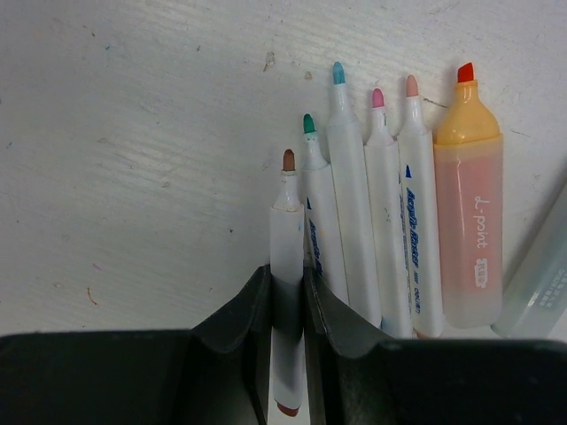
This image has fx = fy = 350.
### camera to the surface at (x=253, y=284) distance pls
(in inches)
4.6 in

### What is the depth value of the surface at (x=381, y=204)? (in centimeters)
13.5 cm

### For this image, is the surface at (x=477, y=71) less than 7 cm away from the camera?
No

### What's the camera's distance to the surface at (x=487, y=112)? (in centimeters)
12.2 cm

